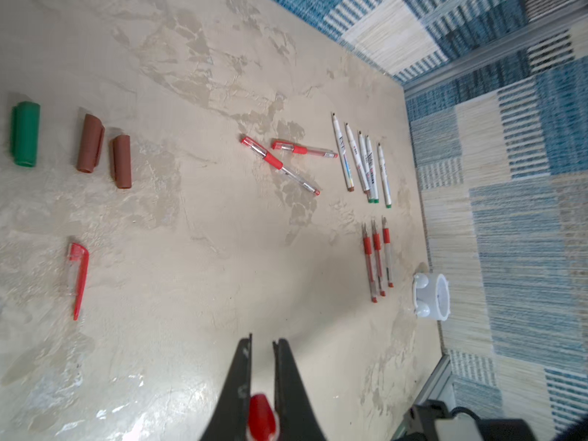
**Question:** which of the loose green caps at <26, 133> and point <142, 336> does the camera see from farther away
**Answer:** point <142, 336>

**Question:** distance from camera to the red cap at <261, 418> in millimeters? Number only.
**Answer:** 79

**Question:** What is the distance between the camera and point <399, 356> in millimeters? Number only.
**Answer:** 537

**Question:** Of point <244, 199> and point <283, 395>, is the latter farther from the camera?
**Answer:** no

**Question:** At what distance from the camera does point <501, 239> appear in millimeters? Number only.
**Answer:** 654

**Question:** Depth of point <488, 372> from the viewer in millimeters? Number only.
**Answer:** 690

